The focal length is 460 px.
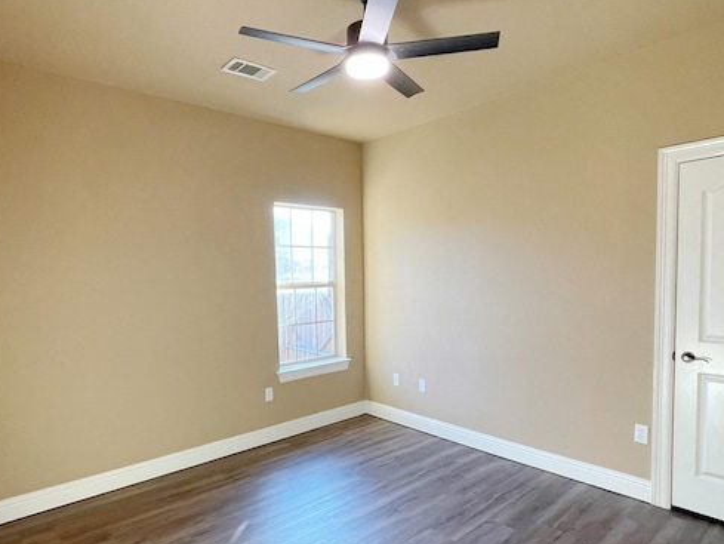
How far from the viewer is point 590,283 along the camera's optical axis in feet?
10.2

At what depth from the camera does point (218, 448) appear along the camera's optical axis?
3535mm

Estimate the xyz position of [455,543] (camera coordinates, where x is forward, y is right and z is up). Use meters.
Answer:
(2.40, 0.50, -1.47)

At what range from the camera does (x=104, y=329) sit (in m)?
3.02

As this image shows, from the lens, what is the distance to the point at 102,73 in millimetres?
2929

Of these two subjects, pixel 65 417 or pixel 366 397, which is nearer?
pixel 65 417

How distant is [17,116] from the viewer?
2.75 metres

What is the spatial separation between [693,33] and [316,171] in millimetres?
2803

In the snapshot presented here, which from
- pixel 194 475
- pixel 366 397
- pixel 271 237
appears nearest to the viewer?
pixel 194 475

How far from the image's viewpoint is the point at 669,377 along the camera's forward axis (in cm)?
277

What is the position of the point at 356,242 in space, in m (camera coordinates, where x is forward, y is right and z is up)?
(4.63, -0.07, 0.29)

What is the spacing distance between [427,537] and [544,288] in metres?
1.86

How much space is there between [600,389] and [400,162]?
2.52 m

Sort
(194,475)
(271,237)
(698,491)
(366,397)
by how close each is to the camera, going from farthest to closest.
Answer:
(366,397) → (271,237) → (194,475) → (698,491)

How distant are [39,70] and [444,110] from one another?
111 inches

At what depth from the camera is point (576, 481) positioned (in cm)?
313

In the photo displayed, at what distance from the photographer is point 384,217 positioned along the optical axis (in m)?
4.48

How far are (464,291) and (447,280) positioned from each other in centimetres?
18

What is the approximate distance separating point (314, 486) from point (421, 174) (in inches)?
107

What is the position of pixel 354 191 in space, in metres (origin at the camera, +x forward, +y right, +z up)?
(4.63, -0.08, 0.79)

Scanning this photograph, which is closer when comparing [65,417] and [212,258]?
[65,417]

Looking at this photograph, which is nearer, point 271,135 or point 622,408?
point 622,408

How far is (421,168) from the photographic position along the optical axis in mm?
4154
